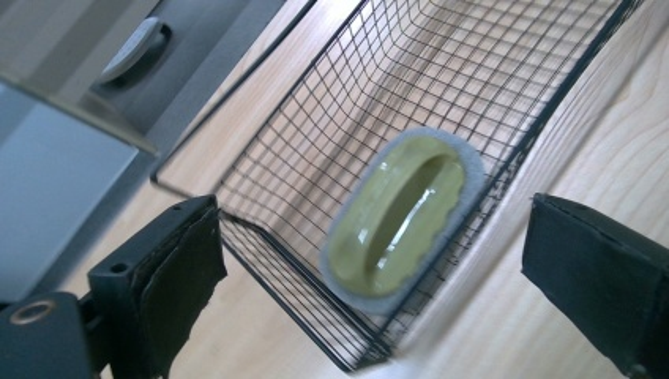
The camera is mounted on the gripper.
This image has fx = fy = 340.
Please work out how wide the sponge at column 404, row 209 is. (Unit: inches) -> 3 in
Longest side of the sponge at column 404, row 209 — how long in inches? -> 5 in
